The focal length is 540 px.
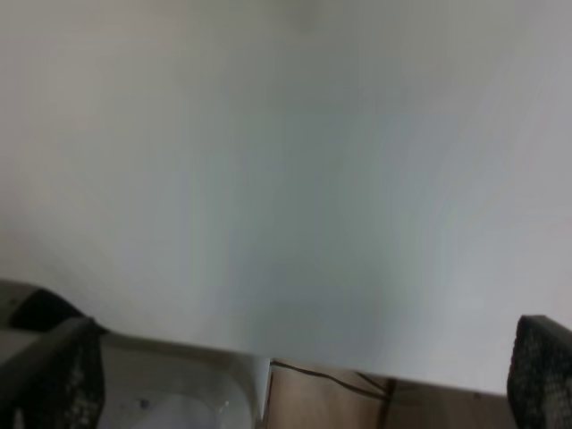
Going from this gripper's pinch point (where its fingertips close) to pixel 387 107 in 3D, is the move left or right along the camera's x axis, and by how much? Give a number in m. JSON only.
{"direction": "right", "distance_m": 0.050}

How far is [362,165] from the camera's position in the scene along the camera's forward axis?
29.1 centimetres

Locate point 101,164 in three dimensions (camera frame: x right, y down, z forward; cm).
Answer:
(-10.3, -3.0, 30.6)

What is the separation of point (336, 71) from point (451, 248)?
0.371ft

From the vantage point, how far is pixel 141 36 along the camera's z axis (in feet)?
0.96

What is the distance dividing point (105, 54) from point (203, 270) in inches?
5.12

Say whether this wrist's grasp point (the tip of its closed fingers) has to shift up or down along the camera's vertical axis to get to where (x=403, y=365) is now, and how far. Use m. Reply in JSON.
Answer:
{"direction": "down", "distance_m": 0.053}

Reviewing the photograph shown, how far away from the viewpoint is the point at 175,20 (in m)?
0.29

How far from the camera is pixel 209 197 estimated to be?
0.30m

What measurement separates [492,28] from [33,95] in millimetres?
249

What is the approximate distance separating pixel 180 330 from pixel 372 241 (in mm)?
124

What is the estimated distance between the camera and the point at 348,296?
0.30m

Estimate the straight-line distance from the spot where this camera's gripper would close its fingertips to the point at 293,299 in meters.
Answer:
0.19

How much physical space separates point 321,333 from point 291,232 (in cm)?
6.1

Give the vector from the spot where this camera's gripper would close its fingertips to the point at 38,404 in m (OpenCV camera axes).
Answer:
(-0.047, 0.002, -0.026)

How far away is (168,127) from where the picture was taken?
299 millimetres

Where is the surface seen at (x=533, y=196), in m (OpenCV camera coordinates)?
(0.131, -0.011, 0.286)

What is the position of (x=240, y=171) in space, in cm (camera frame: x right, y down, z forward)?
(-2.4, -2.6, 29.8)

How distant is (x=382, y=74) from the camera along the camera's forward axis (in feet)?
0.93

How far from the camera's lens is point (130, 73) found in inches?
11.66

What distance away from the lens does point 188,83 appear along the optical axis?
0.963ft

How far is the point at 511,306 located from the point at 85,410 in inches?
9.64
